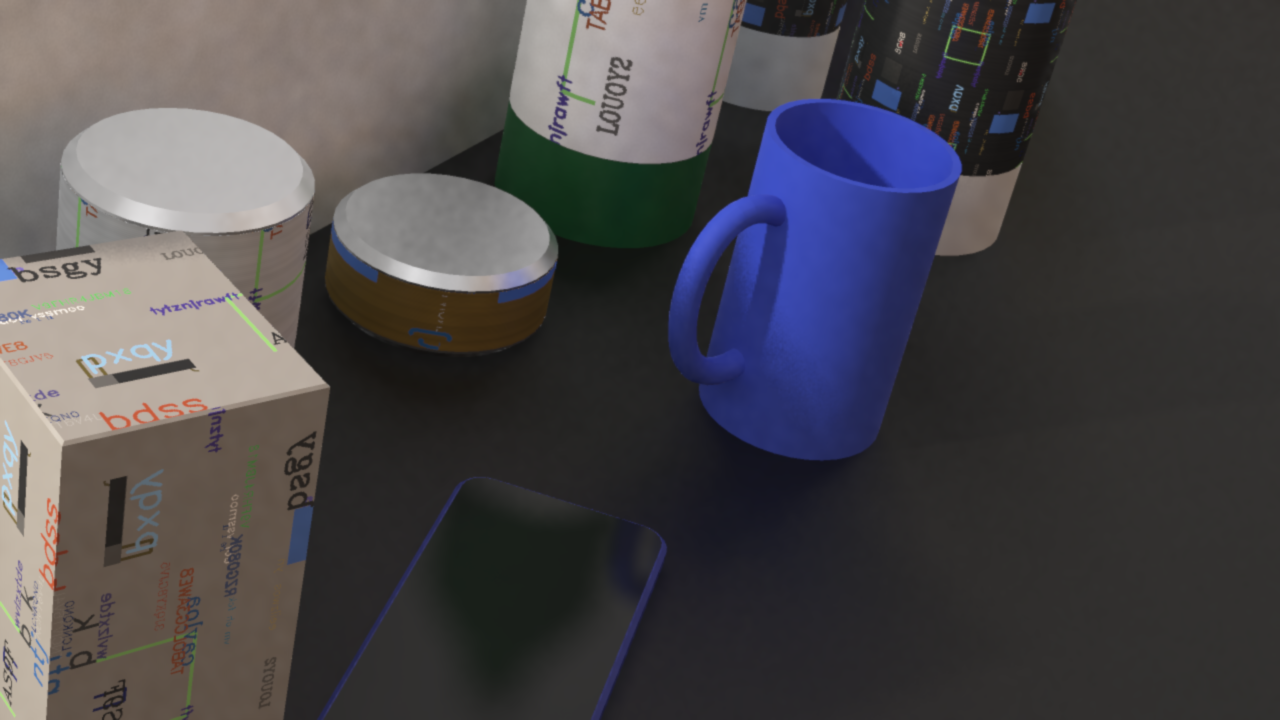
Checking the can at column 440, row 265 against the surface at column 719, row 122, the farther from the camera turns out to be the surface at column 719, row 122.
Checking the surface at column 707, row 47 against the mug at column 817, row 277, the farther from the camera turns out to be the surface at column 707, row 47.
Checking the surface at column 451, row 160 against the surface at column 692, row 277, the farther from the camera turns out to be the surface at column 451, row 160.
